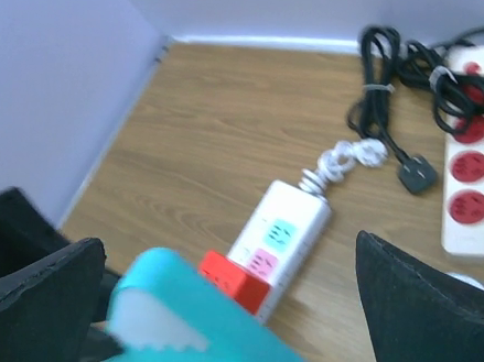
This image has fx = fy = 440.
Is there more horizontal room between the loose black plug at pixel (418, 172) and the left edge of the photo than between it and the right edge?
yes
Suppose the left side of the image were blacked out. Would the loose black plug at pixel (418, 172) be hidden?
no
